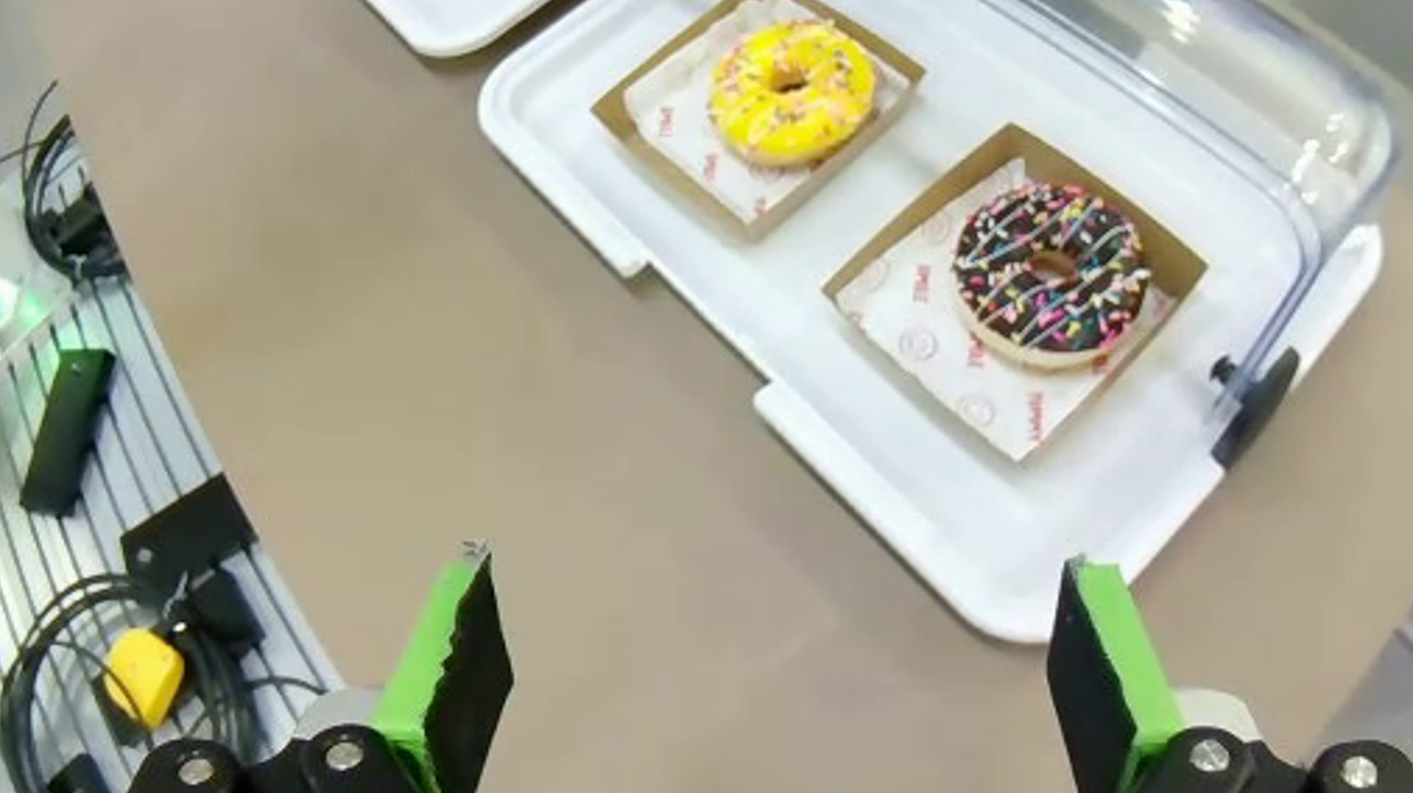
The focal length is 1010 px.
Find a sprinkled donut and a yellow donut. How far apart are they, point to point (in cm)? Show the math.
Sprinkled donut: at (1051, 277), depth ≈ 45.5 cm
Yellow donut: at (791, 96), depth ≈ 54.1 cm
Gap in the image plane ≈ 15.3 cm
Depth gap = 54.1 - 45.5 = 8.6 cm
Straight-line distance = sqrt(gap in the image plane^2 + depth gap^2) = sqrt(15.3^2 + 8.6^2) = 17.6 cm
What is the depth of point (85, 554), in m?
0.680
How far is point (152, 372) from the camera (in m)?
0.757
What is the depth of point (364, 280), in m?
0.574
